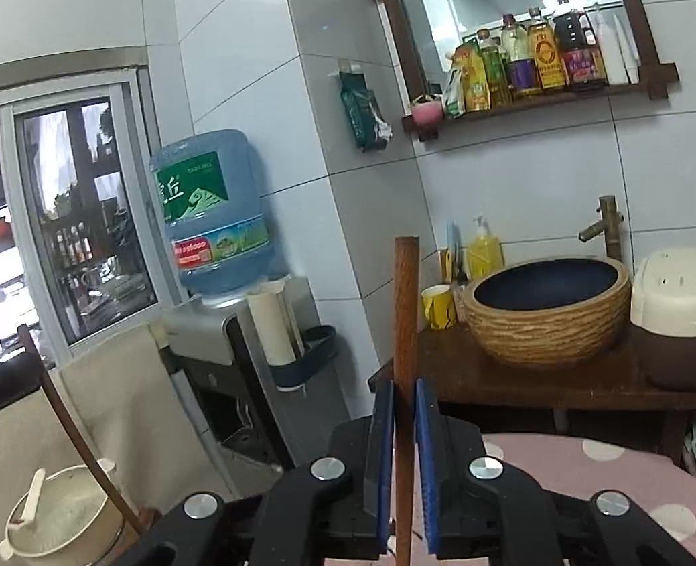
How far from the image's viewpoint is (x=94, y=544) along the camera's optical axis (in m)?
0.512

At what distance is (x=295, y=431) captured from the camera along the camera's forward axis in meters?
1.004

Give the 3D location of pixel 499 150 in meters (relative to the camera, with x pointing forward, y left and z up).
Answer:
(1.036, -0.408, 0.368)

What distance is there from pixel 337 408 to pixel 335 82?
87.4 cm

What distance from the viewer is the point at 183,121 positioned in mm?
1154

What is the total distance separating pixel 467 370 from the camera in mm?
869

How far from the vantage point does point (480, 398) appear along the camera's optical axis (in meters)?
0.781

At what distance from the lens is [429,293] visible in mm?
1146

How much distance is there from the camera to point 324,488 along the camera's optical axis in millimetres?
74

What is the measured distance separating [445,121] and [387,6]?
42.9cm

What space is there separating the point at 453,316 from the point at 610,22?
0.901 meters

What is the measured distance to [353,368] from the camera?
3.560 feet

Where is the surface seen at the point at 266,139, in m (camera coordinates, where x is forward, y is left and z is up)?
(0.993, 0.214, 0.361)

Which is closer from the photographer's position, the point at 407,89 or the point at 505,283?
the point at 505,283

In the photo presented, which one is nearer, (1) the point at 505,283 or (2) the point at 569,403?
(2) the point at 569,403

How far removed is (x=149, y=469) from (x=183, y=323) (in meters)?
0.449

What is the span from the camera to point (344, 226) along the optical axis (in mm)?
950

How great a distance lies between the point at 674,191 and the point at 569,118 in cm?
33.4

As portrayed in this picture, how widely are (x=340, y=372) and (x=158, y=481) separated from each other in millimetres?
640

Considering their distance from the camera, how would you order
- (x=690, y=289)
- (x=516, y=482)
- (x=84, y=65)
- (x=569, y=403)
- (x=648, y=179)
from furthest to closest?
(x=84, y=65), (x=648, y=179), (x=569, y=403), (x=690, y=289), (x=516, y=482)

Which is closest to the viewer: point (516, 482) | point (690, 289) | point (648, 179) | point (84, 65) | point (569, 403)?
point (516, 482)

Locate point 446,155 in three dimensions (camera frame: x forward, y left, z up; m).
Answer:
(1.142, -0.281, 0.374)

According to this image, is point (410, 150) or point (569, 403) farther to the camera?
point (410, 150)
